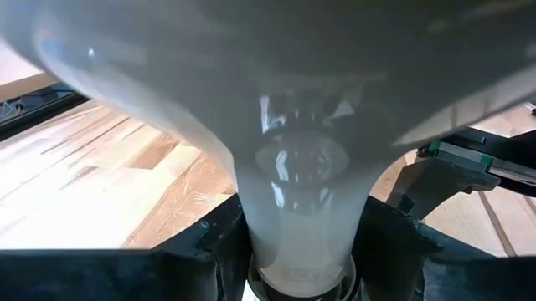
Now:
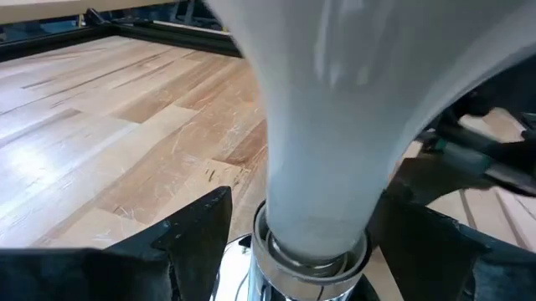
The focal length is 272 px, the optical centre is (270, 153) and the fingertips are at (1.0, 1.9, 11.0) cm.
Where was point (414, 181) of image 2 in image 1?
[412, 187]
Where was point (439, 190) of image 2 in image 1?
[439, 193]
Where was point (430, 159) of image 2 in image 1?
[427, 163]
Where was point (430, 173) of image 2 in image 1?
[428, 177]
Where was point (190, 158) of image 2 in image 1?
[202, 196]
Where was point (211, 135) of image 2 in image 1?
[219, 170]
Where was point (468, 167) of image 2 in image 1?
[468, 168]
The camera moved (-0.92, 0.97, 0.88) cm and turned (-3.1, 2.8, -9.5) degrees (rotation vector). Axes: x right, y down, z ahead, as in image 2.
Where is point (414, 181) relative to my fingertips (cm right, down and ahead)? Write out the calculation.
In image 1: (412, 187)
Lens distortion: small
With the camera's turn undone = (412, 187) rotated by (3.1, -2.8, 9.5) degrees = (389, 193)
Shift in x = 389 - 414 = -25 px
Pixels from centre = 389 - 270 = 119 px
Depth = (focal length · move right - pixels from centre · move ahead) / shift = (272 · (-0.92) - 119 · 0.88) / (-25) = (-250.24 - 104.72) / (-25) = -354.96 / (-25) = 14.2 cm
Right of the camera = (x - centre x) · depth / focal length = (414 - 270) · 14.2 / 272 = 7.5 cm
Down from the camera = (y - centre y) · depth / focal length = (181 - 153) · 14.2 / 272 = 1.5 cm
From the fingertips = (right, down, depth) - fingertips = (7.5, 1.5, 14.2) - (1.0, 1.9, 11.0) = (6.5, -0.4, 3.2) cm
Between the fingers? no
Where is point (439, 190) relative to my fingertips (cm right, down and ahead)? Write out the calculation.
In image 1: (439, 193)
Lens distortion: small
With the camera's turn undone = (439, 193) rotated by (3.1, -2.8, 9.5) degrees = (412, 202)
Shift in x = 412 - 439 = -27 px
Pixels from centre = 412 - 270 = 142 px
Depth = (focal length · move right - pixels from centre · move ahead) / shift = (272 · (-0.92) - 142 · 0.88) / (-27) = (-250.24 - 124.96) / (-27) = -375.2 / (-27) = 13.9 cm
Right of the camera = (x - centre x) · depth / focal length = (439 - 270) · 13.9 / 272 = 8.6 cm
Down from the camera = (y - centre y) · depth / focal length = (190 - 153) · 13.9 / 272 = 1.9 cm
From the fingertips = (right, down, depth) - fingertips = (8.6, 1.9, 13.9) - (1.0, 1.9, 11.0) = (7.6, 0.0, 2.9) cm
Between the fingers? no
